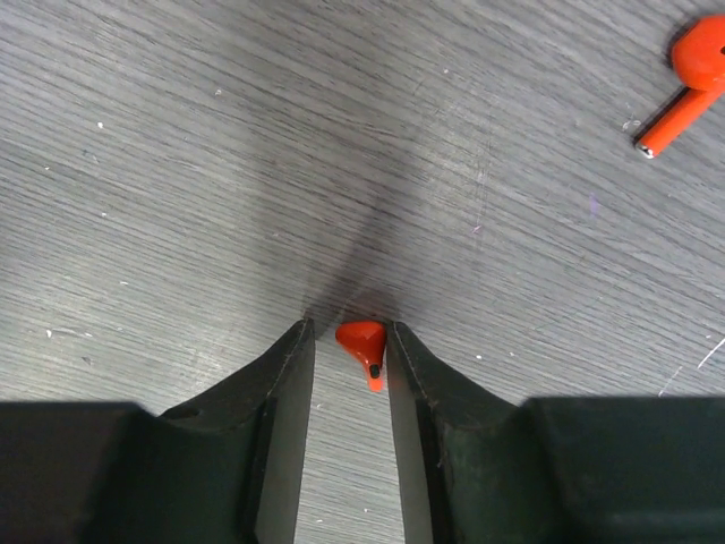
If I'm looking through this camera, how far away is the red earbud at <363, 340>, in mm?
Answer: roughly 146 mm
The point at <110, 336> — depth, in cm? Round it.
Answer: roughly 15 cm
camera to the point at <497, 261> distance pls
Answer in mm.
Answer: roughly 138 mm
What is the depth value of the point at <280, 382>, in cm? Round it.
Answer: roughly 9 cm
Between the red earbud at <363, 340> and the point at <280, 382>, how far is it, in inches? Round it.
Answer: roughly 2 in
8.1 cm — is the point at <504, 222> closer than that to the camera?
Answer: no
